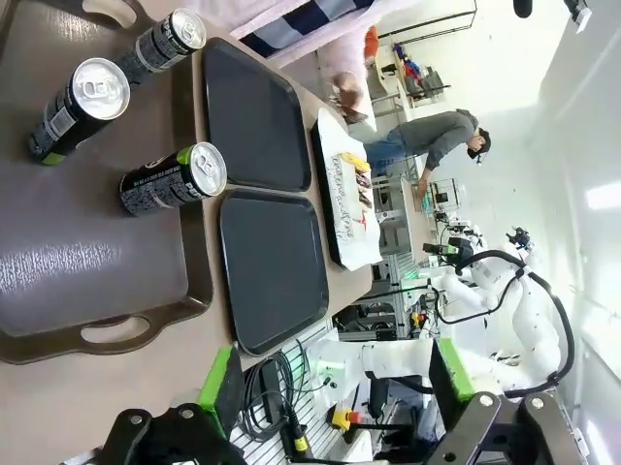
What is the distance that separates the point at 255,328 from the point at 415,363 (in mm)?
588

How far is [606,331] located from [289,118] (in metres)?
3.136

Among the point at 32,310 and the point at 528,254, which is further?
the point at 528,254

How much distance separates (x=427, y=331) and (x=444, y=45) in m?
3.029

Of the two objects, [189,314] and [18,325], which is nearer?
[18,325]

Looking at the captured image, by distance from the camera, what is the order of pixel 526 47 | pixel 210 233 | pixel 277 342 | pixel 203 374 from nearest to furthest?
pixel 203 374, pixel 210 233, pixel 277 342, pixel 526 47

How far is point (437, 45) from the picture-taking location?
335.9cm

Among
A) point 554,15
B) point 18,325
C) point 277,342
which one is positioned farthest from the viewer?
point 554,15

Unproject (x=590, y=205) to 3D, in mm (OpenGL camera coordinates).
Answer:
(2477, 281, -2401)

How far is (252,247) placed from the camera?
22.17 inches

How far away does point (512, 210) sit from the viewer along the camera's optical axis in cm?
359.3

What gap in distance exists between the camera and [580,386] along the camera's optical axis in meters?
2.591

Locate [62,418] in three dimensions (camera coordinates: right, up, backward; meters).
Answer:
(-0.230, -0.168, -0.236)

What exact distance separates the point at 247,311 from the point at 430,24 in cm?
392.1

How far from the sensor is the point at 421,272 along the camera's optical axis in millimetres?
2543

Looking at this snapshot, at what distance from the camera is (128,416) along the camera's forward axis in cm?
9.1

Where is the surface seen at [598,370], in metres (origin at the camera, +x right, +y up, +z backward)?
(2.612, -1.210, -2.243)

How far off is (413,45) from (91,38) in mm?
4036

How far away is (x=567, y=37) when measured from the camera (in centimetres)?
203.6

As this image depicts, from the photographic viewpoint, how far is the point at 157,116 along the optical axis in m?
0.403

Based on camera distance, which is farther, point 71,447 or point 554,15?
point 554,15

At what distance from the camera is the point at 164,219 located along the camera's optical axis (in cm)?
40.1

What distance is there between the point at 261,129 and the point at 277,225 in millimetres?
184
